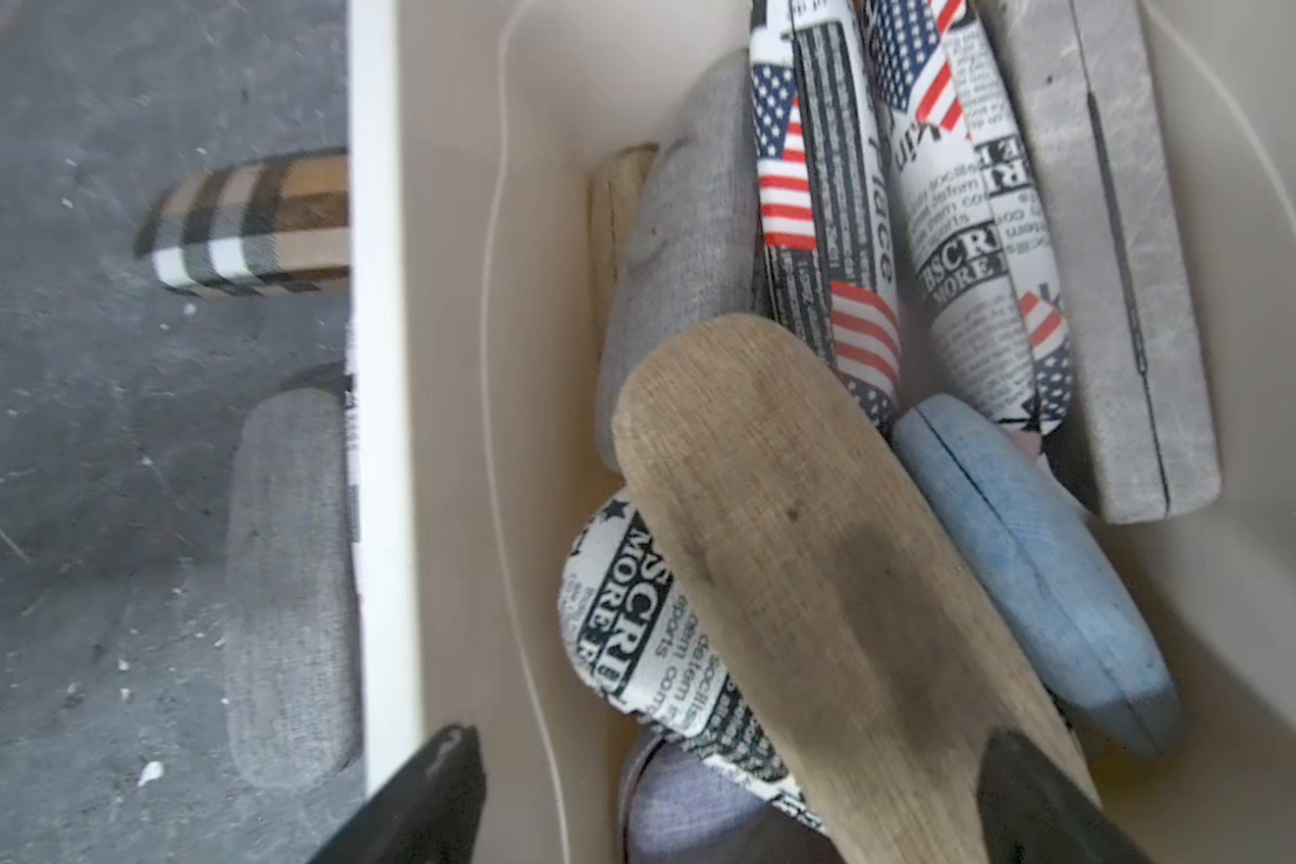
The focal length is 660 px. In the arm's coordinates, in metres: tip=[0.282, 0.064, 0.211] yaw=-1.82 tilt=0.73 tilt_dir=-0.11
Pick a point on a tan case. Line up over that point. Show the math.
Tan case: pixel (812, 567)
Spot straight below the gripper: (768, 703)
Gap right in the image ~ 0.010 m
Gap up in the image ~ 0.025 m
Image right, in the arm's axes = (cos(yaw), sin(yaw)) = (cos(-1.82), sin(-1.82)) = (-0.247, -0.969)
Image up, in the arm's axes = (-sin(yaw), cos(yaw)) = (0.969, -0.247)
Move = gap right * image right + gap up * image up = 0.010 * (-0.247, -0.969) + 0.025 * (0.969, -0.247) = (0.022, -0.016) m
Target = tip + move = (0.282, 0.064) + (0.022, -0.016) = (0.304, 0.048) m
Length of the move = sqrt(0.022**2 + (-0.016)**2) = 0.027 m
Already lined up (within 0.02 m)? 0.027 >= 0.02, so no
